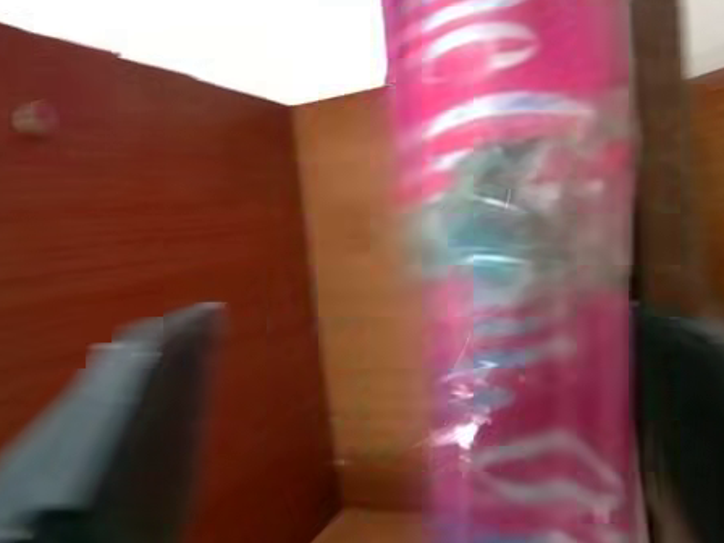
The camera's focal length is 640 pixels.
### How far from the camera would you say the surface at (579, 298) is? Measure in millimeters. Answer in JSON.
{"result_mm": 82}

### the depth at the surface at (534, 366)? Measure in millimeters. Answer in JSON.
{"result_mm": 80}

### The surface at (538, 516) — depth? Measure in millimeters. Answer in JSON.
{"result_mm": 80}

### How far does the surface at (538, 516) sit from the surface at (579, 298)? Measure in millimeters. Answer in JSON.
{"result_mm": 28}

### Work out how far the surface at (592, 84) is from the camera's viewpoint. Measure in millimeters. Answer in JSON.
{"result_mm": 84}

### Depth estimate for the surface at (516, 105), please. Measure in millimeters. Answer in JSON.
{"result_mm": 82}

### What's the depth to the surface at (508, 466)? Measure in millimeters. Answer in JSON.
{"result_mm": 81}

### What's the range from the camera to the surface at (107, 438)? Measure in millimeters. Answer in JSON.
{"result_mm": 67}

